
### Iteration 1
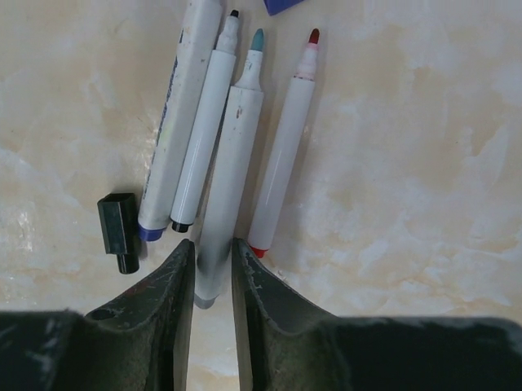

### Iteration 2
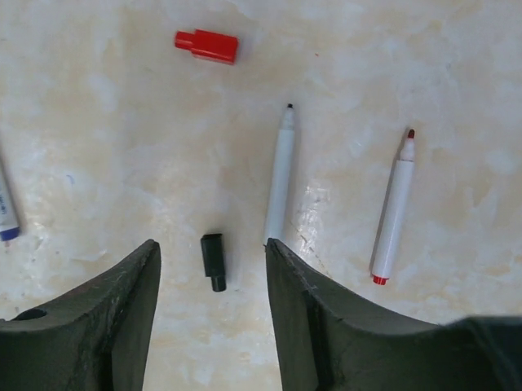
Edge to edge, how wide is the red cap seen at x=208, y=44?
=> 14 mm
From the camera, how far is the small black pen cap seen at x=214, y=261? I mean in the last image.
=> 207 mm
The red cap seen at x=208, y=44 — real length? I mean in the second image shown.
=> 34 mm
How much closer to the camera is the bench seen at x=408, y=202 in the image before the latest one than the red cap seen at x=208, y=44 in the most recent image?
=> 47 mm
